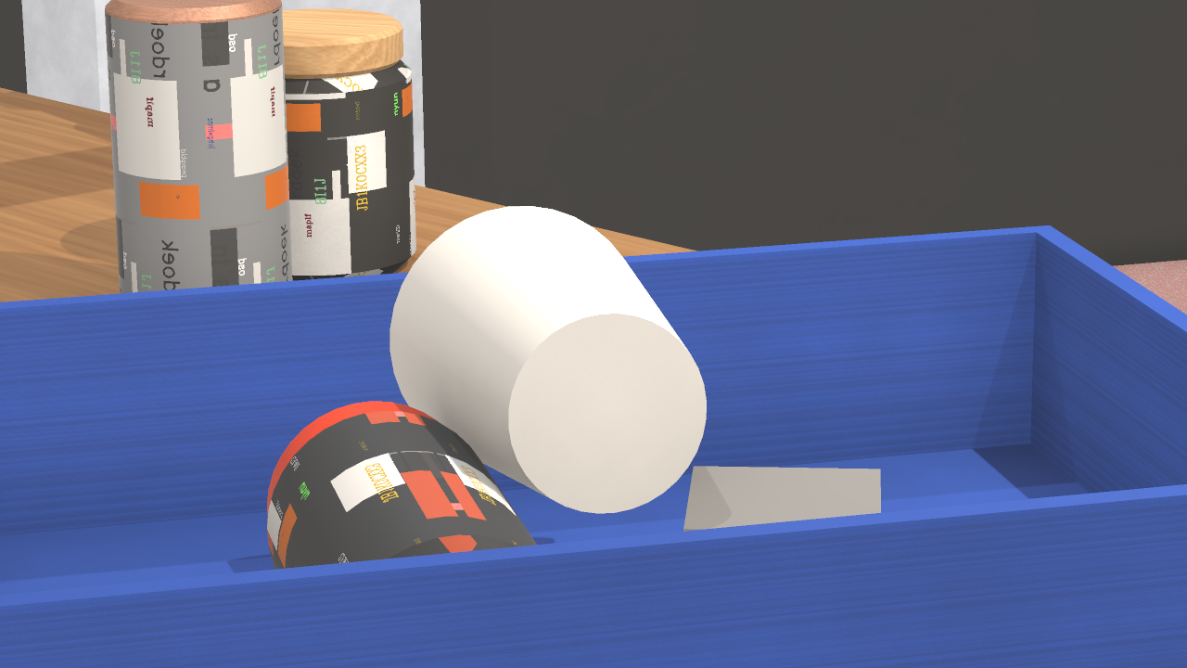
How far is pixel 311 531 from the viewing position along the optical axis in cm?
85.8

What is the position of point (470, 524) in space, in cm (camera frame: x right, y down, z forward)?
(-3.1, 4.8, 81.9)

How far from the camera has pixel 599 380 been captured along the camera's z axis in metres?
0.87

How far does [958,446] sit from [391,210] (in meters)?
0.30

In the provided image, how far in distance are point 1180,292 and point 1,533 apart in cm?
292.0

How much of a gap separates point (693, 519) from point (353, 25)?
47.6cm

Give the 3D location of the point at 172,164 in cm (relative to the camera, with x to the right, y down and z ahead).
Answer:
(-15.6, -6.3, 121.1)

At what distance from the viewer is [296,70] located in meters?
1.26

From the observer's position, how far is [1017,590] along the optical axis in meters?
0.81

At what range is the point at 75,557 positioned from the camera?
986mm

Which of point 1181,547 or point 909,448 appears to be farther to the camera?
point 909,448

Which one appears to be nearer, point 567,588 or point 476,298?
point 567,588

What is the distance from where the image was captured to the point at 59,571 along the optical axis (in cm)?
97.4

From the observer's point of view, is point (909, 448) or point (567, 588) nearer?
point (567, 588)

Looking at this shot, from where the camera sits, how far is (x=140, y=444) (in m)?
1.01

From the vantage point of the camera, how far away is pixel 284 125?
123.5cm

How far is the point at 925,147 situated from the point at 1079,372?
2.79 m

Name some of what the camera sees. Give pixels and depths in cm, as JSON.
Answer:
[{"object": "can", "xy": [198, 143], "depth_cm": 120.9}, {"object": "jar", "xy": [348, 143], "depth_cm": 126.9}]
